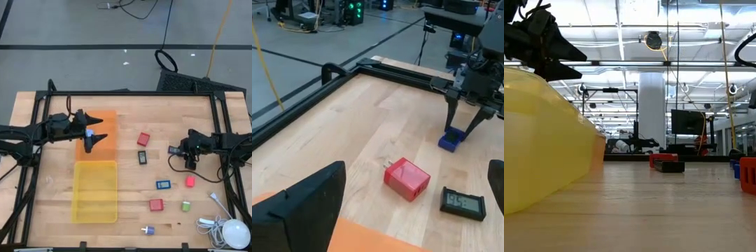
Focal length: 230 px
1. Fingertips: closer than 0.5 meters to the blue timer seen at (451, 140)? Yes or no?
Yes
